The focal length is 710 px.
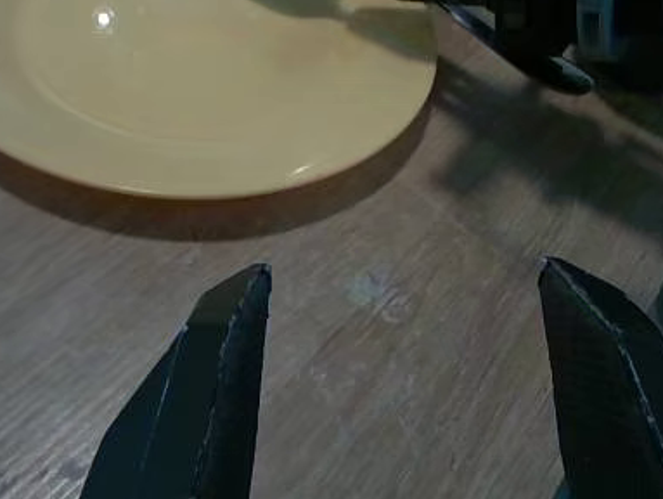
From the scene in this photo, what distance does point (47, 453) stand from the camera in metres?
0.194

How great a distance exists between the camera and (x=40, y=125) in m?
0.240

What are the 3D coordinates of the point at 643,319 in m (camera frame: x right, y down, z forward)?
(0.038, 0.009, 0.088)

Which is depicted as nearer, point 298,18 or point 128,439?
point 128,439

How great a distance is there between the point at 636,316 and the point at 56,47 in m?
0.254

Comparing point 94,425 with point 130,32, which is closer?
point 94,425

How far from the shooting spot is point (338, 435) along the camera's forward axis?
216 millimetres

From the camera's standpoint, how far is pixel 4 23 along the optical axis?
0.273m

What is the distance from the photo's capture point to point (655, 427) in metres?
0.074

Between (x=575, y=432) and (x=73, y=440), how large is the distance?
0.148 m

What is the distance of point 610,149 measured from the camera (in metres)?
0.329

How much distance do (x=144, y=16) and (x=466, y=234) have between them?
0.167 metres

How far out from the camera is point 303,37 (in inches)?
12.41

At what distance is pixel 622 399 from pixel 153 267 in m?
0.181

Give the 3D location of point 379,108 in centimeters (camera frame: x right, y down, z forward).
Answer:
(2.0, -5.7, 28.3)

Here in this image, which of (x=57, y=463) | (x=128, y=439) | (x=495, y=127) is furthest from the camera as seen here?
(x=495, y=127)

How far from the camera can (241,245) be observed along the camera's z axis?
0.249 meters

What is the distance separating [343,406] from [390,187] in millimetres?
97

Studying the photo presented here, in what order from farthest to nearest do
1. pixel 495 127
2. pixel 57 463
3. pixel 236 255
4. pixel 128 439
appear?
pixel 495 127 > pixel 236 255 > pixel 57 463 > pixel 128 439

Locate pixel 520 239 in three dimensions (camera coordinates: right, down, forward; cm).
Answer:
(7.5, -0.4, 28.0)

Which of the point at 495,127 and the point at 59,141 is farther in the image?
the point at 495,127

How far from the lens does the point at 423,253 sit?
26.4 centimetres

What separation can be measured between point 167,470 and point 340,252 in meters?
0.188
